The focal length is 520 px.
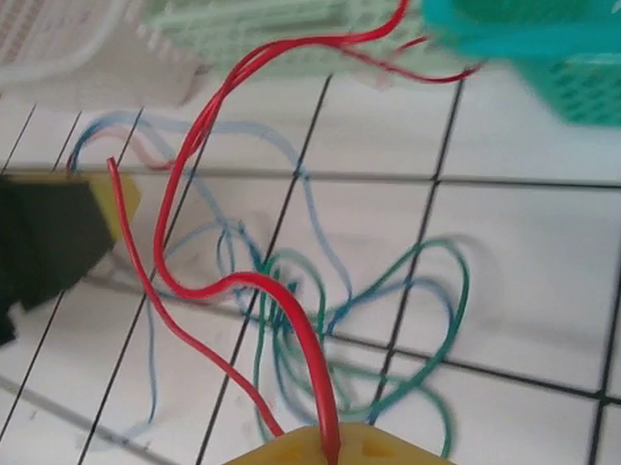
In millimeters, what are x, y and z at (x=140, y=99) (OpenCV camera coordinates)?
(-143, -111, 445)

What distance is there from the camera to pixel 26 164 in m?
0.553

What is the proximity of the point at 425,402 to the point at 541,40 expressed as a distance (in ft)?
0.544

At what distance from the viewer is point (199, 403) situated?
0.315 metres

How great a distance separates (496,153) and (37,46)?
0.487 meters

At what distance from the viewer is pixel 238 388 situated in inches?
12.05

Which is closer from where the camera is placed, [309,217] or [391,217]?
[391,217]

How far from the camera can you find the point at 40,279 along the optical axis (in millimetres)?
255

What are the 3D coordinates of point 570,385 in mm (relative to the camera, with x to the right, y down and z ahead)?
(114, 67, 220)

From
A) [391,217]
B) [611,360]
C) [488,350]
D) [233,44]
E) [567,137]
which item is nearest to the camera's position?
[611,360]

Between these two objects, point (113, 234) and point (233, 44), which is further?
point (233, 44)

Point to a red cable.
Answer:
(313, 376)

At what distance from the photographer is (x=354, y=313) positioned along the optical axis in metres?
0.288

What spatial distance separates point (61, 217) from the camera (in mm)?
259

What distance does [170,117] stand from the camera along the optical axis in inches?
17.90

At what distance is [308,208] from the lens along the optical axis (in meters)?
0.336

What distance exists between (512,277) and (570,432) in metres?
0.075

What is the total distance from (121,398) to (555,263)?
286 millimetres
